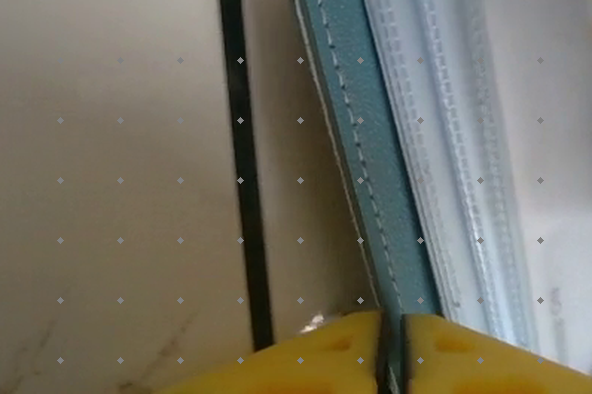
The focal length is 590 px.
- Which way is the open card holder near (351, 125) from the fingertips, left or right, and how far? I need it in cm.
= 0.6 to the left
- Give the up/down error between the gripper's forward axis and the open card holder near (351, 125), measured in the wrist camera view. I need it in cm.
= 3.4 up
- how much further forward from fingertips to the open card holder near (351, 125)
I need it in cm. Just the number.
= 0.8
